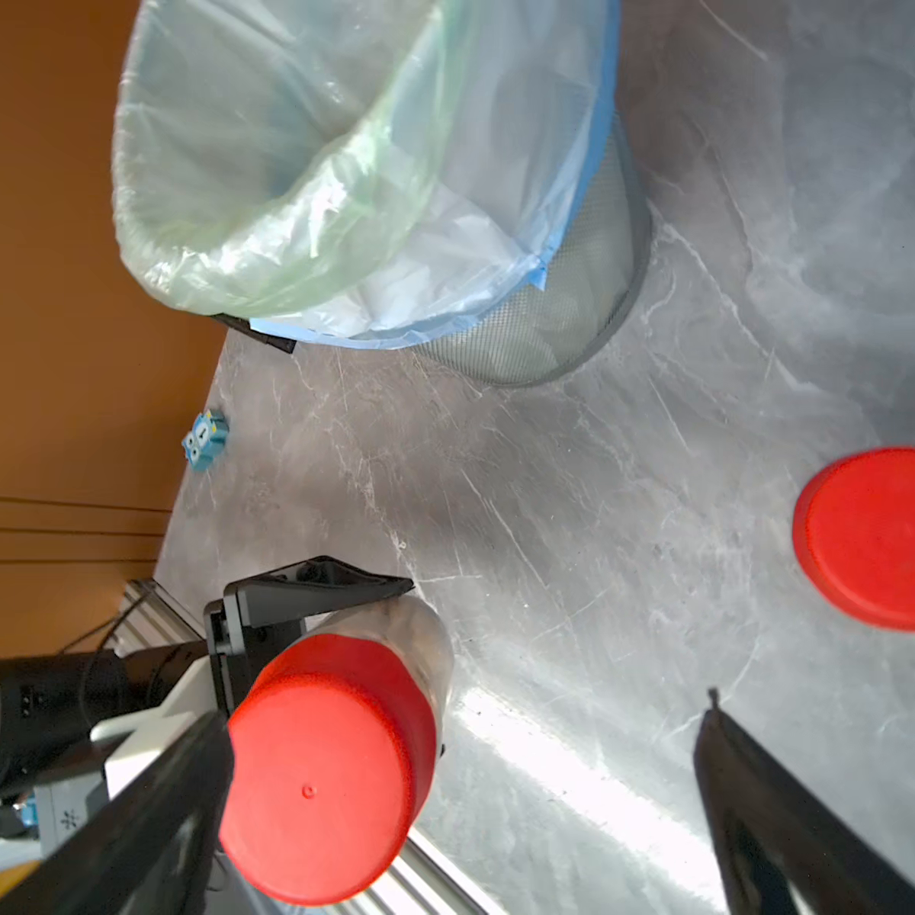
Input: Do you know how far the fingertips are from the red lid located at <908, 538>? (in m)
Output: 0.20
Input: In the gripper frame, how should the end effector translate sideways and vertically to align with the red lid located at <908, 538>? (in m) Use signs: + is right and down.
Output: [0.17, 0.03]
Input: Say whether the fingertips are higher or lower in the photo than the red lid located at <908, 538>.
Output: lower
